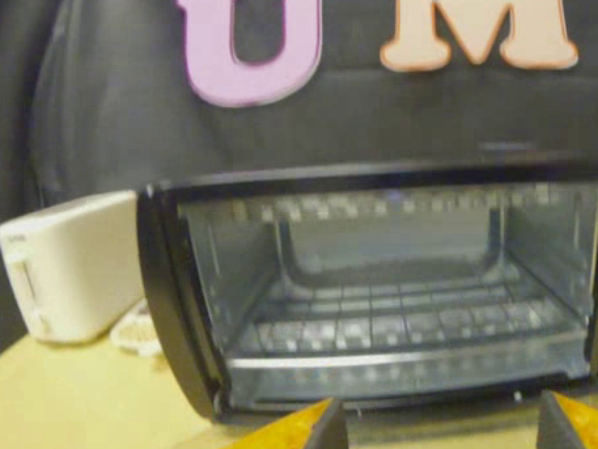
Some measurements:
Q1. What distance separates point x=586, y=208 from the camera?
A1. Roughly 22.7 cm.

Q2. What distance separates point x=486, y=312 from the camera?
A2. Roughly 33.1 cm.

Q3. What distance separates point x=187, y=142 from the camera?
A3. Roughly 76.7 cm.

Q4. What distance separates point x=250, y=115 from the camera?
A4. Roughly 73.6 cm.

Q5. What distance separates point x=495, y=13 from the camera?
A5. Roughly 60.9 cm.

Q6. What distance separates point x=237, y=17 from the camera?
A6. Roughly 69.5 cm.

